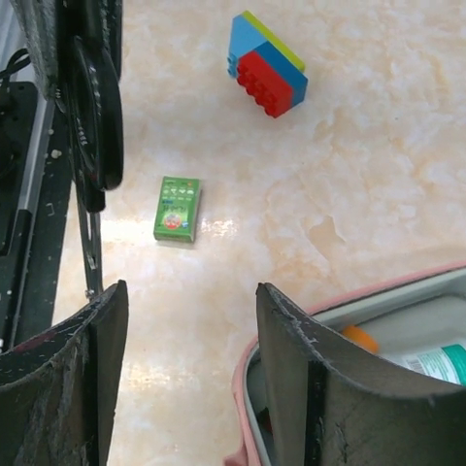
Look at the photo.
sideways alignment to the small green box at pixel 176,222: Left 2.0 cm
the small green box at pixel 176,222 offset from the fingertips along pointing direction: 17.1 cm
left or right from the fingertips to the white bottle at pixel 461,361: Right
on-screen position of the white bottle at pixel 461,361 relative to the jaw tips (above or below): Below
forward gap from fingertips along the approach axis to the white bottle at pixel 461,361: 3.9 cm
